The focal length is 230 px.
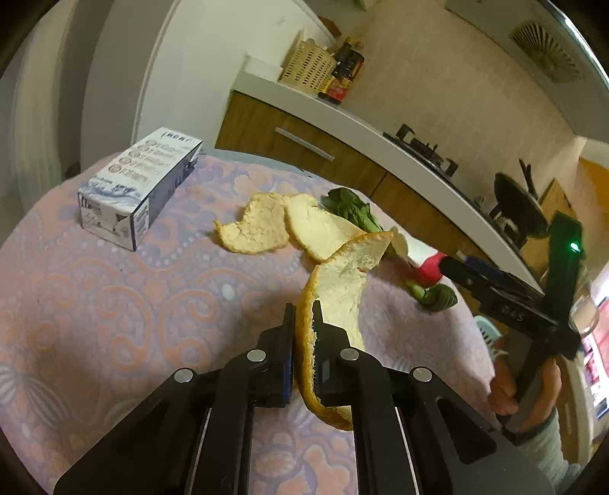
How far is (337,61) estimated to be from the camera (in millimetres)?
596

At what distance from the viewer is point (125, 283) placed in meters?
0.12

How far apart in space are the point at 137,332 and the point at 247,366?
86mm

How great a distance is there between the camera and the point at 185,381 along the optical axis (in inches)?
2.28

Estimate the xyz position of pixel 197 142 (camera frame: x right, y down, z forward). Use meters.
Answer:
(-0.106, -0.109, 0.196)

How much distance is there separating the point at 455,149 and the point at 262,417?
1071 millimetres

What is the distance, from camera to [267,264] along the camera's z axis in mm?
188

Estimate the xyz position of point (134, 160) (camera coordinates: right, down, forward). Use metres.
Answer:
(-0.134, -0.072, 0.139)

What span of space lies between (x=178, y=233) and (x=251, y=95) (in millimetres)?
417

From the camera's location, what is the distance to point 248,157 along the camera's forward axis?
1.014 ft

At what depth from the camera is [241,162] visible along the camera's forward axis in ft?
0.93

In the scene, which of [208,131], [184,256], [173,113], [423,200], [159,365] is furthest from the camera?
[208,131]

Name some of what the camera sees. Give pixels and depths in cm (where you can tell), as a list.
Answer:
- white kitchen counter (343,114): 38.7 cm
- round table (95,305)

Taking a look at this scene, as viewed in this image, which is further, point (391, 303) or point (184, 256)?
point (391, 303)

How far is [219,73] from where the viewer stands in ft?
1.16

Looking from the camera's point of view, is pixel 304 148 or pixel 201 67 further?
pixel 304 148

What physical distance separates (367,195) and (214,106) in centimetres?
39.2

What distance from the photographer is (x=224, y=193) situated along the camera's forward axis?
0.737 ft
